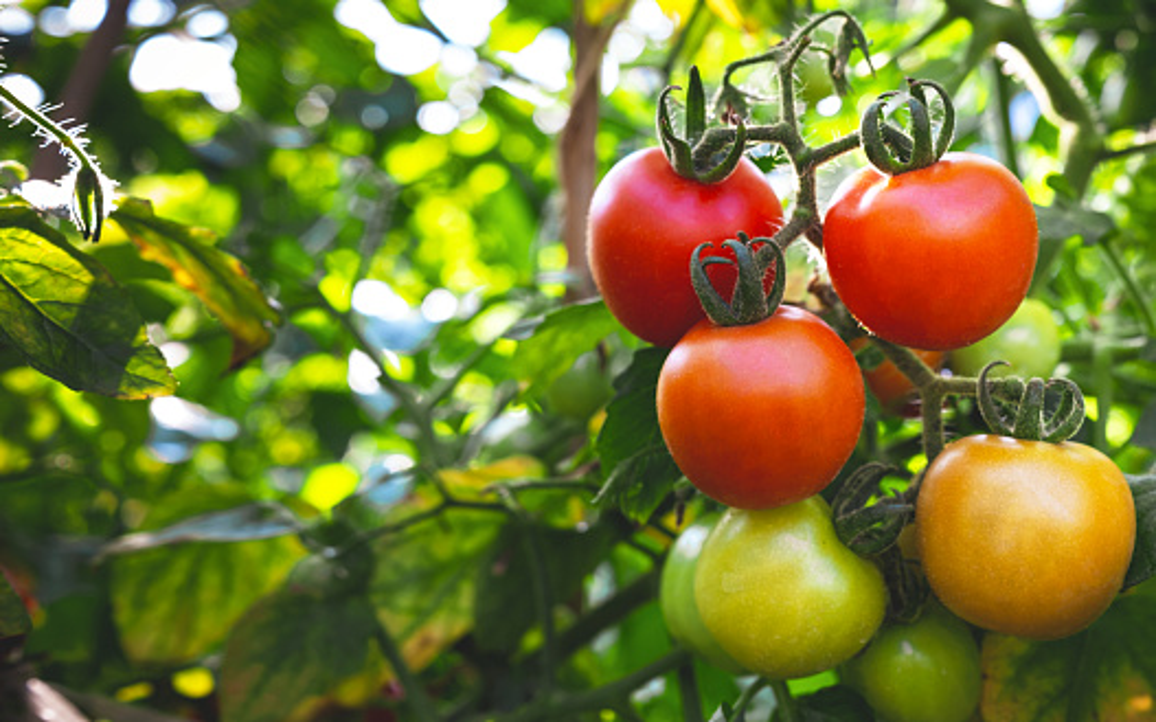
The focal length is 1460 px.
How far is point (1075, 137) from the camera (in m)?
0.49
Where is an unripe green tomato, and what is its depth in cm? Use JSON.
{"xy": [786, 591], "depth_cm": 33.9}
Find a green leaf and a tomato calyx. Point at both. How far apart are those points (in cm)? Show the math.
Green leaf: at (213, 529), depth ≈ 48.3 cm
Tomato calyx: at (694, 134), depth ≈ 34.6 cm
Offset in the image plane ≈ 18.4 cm
Depth offset = 48.3 - 34.6 = 13.7 cm
Distance = √(offset in the image plane² + depth offset²) = √(18.4² + 13.7²) = 22.9 cm
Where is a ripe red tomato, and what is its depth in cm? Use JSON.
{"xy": [933, 251], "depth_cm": 31.7}
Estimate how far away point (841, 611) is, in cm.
33.9
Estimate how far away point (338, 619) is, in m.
0.49
